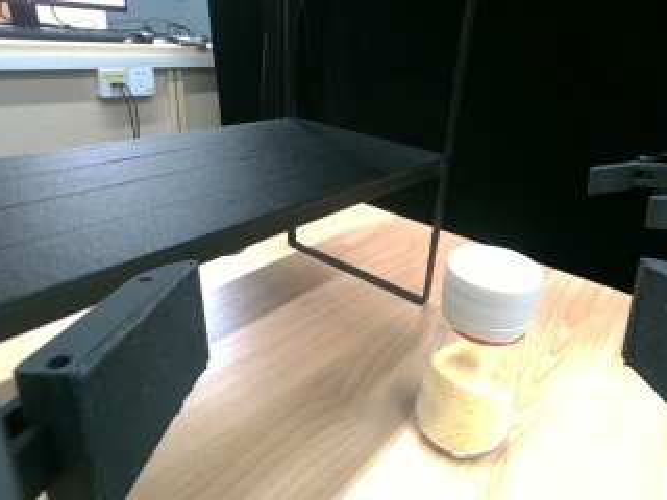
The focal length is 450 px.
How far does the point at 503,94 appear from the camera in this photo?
3.383 feet

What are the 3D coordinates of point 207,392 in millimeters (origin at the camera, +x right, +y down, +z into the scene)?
(-98, 111, 360)

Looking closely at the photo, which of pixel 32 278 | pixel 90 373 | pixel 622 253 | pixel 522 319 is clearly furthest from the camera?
pixel 622 253

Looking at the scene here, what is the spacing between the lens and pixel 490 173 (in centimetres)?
108.6

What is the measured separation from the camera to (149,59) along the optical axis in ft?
5.263

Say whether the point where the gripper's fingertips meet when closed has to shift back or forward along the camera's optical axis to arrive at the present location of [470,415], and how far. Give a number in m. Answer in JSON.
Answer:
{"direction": "forward", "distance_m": 0.174}

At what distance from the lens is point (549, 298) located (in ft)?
1.686

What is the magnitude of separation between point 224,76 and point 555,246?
1227 mm

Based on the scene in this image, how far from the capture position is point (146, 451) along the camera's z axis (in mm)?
75

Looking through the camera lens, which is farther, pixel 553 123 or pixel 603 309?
pixel 553 123

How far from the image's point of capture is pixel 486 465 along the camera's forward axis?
0.301 meters

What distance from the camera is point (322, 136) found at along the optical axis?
467 millimetres

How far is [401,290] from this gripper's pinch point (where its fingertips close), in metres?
0.399

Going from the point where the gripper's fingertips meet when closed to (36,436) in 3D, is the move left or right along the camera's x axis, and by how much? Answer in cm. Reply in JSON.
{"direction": "left", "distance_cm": 5.4}

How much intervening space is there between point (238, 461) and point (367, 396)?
0.109 m

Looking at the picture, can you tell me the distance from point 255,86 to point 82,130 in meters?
0.588

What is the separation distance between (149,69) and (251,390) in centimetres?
156.4

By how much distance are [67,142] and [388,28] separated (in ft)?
3.593

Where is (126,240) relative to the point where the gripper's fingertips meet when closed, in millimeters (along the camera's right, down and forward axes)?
(-117, -12, 112)

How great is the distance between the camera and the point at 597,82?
90.0 cm

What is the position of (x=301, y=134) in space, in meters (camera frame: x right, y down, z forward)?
(-0.032, -0.118, 0.466)

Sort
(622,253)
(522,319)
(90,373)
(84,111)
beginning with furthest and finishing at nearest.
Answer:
1. (84,111)
2. (622,253)
3. (522,319)
4. (90,373)

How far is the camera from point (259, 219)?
0.862 feet

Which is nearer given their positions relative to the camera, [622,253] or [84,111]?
[622,253]

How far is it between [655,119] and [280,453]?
0.950 metres

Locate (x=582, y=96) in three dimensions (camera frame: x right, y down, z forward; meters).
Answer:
(0.530, -0.326, 0.923)
